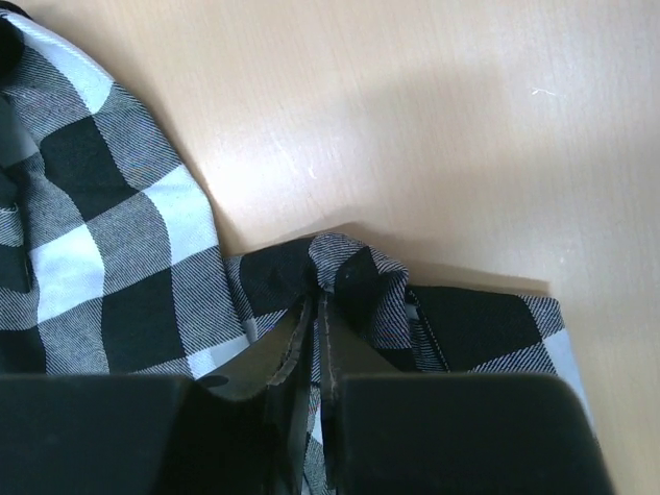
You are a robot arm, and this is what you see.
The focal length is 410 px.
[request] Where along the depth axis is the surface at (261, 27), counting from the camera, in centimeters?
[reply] 13.7 centimeters.
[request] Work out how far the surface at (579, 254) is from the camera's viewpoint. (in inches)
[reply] 5.1 inches.
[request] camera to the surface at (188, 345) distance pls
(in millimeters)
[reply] 154 millimeters.
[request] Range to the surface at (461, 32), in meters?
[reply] 0.123 meters.
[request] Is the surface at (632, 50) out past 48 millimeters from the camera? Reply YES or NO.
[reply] YES.
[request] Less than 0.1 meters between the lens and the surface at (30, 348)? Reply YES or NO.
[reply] NO.
